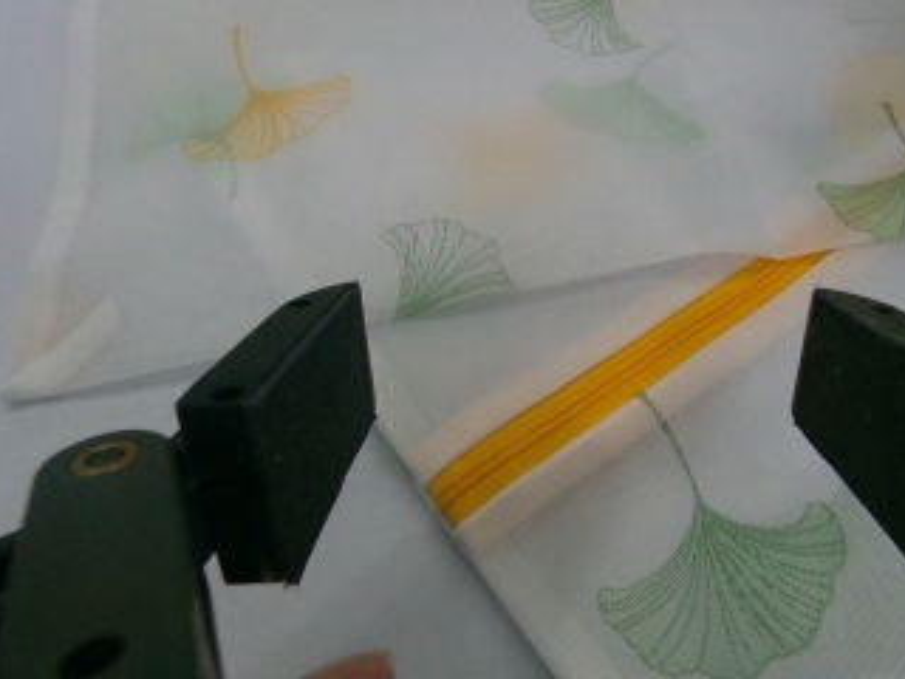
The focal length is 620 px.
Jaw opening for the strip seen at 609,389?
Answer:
1.3 centimeters
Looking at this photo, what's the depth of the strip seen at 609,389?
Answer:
14.8 centimeters
